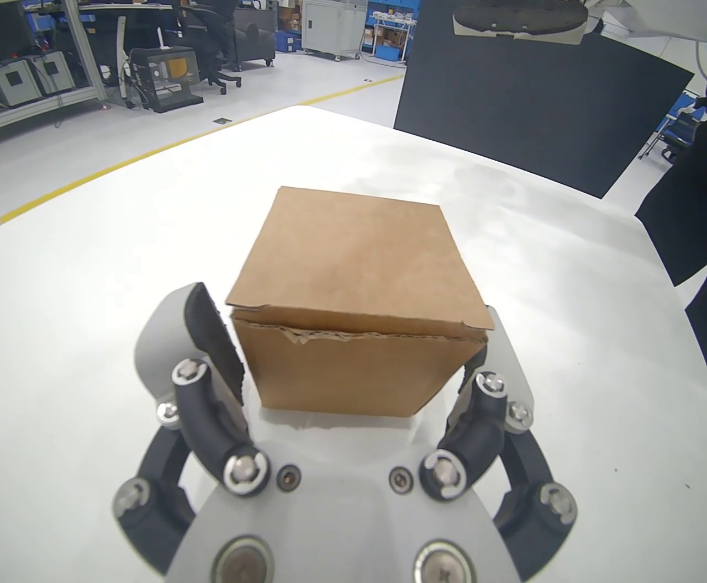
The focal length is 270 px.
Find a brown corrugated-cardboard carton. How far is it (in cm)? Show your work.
Position in the image: (354, 298)
Endpoints: (231, 292), (491, 320)
Apparent span = sqrt((491 - 231)^2 + (320 - 292)^2) = 262 px
Real span: about 8.6 cm
Distance = focal length * real span / apparent span = 270 * 8.6 / 262 = 8.9 cm
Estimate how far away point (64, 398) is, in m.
0.135
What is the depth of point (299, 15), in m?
5.510
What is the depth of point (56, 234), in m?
0.208
